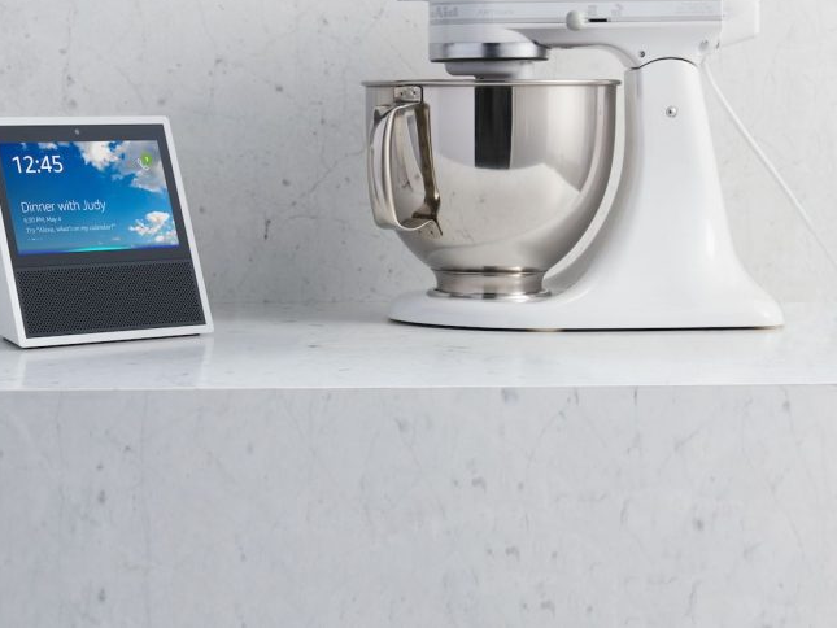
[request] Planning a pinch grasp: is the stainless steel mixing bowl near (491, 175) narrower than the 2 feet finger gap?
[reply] yep
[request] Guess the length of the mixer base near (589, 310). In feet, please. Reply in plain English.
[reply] About 1.1 feet, I think.
